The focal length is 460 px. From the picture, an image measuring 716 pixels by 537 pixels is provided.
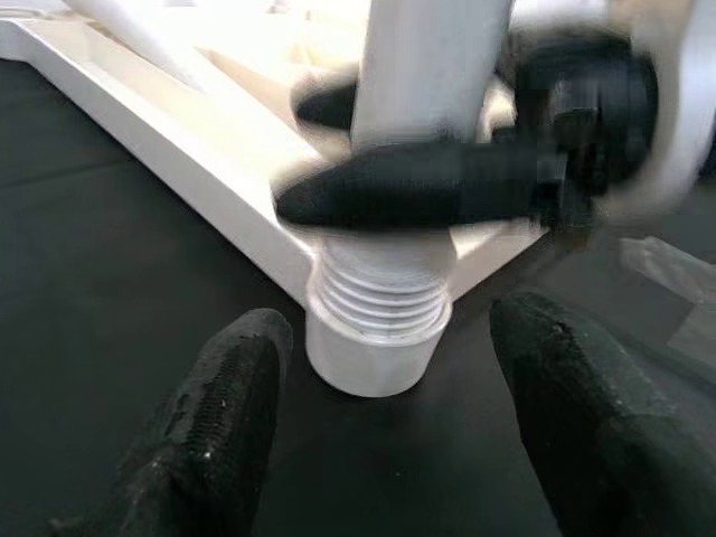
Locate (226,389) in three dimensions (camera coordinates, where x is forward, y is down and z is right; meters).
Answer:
(0.068, 0.018, -0.020)

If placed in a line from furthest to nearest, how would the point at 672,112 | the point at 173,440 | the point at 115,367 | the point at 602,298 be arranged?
the point at 602,298 > the point at 115,367 > the point at 672,112 > the point at 173,440

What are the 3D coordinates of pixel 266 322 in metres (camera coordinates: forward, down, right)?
(0.088, 0.011, -0.018)

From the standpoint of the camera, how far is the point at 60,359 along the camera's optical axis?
180mm

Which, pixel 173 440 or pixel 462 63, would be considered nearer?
pixel 173 440

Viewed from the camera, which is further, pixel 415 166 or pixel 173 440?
pixel 415 166

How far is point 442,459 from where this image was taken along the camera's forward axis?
0.167 meters

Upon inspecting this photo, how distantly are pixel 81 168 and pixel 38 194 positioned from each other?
0.110 feet

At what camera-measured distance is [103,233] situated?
0.794ft

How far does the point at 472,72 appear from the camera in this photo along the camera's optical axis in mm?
112

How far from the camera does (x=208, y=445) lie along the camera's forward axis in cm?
6.0

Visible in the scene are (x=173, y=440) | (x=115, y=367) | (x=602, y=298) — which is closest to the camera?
(x=173, y=440)

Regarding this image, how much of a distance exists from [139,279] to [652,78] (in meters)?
0.216

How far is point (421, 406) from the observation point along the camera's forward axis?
0.187 meters

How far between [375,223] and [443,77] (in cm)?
3.9

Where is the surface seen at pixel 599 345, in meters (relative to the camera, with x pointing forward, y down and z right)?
(0.068, 0.012, 0.036)

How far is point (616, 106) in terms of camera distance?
0.350 feet

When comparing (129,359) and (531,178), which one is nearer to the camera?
(531,178)

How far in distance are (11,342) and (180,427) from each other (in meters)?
0.168

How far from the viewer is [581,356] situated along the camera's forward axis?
0.067 m

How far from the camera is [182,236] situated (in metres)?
0.248

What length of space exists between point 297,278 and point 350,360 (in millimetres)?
52

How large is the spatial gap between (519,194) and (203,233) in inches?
7.48
